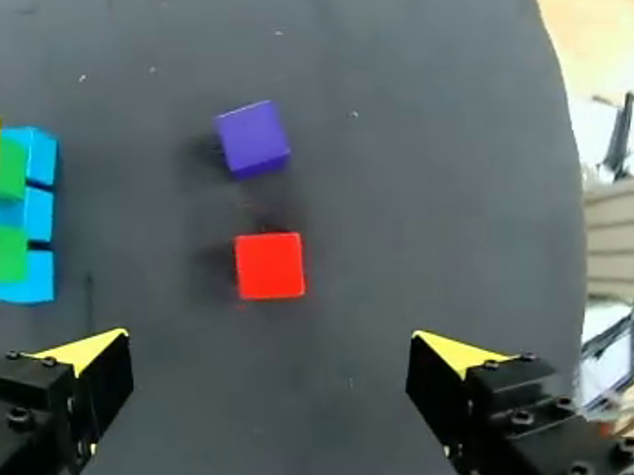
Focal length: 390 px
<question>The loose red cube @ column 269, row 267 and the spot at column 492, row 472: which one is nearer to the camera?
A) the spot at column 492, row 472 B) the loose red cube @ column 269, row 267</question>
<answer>A</answer>
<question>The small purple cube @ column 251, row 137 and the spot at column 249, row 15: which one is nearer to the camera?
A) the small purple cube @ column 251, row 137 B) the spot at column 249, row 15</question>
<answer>A</answer>
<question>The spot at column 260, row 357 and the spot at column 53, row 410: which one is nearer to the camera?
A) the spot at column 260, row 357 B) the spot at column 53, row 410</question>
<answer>B</answer>
